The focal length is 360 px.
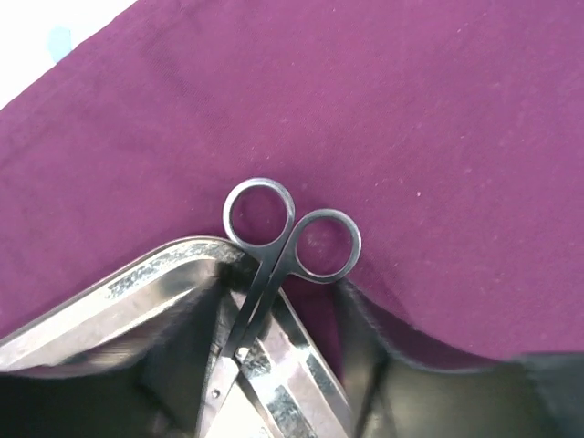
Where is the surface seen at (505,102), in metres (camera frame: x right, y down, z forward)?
(0.085, -0.049, 0.144)

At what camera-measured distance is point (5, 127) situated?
145 millimetres

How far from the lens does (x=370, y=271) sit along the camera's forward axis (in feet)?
0.49

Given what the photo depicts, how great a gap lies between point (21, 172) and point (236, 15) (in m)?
0.11

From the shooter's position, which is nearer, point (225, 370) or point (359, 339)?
point (359, 339)

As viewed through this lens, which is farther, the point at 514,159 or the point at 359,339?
the point at 514,159

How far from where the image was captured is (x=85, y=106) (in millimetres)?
144

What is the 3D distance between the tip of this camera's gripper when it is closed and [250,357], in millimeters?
34

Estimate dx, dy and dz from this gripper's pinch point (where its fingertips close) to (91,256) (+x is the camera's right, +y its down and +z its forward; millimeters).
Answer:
(-79, -10, 0)

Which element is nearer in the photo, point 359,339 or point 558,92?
point 359,339

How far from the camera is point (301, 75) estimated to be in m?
0.14

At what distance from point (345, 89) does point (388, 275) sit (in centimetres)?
7.8

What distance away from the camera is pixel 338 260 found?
0.15 metres

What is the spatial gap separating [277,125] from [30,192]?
4.22 inches

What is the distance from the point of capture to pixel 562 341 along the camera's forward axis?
0.497 feet

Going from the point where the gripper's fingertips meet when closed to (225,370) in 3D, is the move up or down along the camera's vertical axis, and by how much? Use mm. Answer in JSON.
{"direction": "down", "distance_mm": 38}

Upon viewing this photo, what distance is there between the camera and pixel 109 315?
0.485 feet

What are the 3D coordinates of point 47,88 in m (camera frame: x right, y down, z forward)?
(-0.103, -0.055, 0.144)

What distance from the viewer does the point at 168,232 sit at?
0.483 feet

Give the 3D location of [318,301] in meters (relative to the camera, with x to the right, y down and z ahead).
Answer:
(0.009, 0.034, 0.150)

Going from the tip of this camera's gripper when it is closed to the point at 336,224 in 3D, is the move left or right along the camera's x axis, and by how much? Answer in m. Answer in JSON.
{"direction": "right", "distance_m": 0.024}

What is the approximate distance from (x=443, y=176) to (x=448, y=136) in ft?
0.05

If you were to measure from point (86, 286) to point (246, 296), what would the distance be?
69mm

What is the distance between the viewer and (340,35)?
0.467ft

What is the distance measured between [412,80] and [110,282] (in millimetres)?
149
